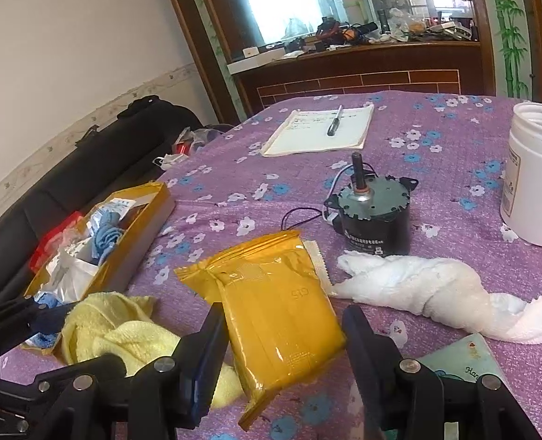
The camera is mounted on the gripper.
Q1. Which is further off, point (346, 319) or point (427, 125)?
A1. point (427, 125)

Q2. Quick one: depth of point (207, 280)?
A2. 123 mm

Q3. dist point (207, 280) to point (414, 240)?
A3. 186 mm

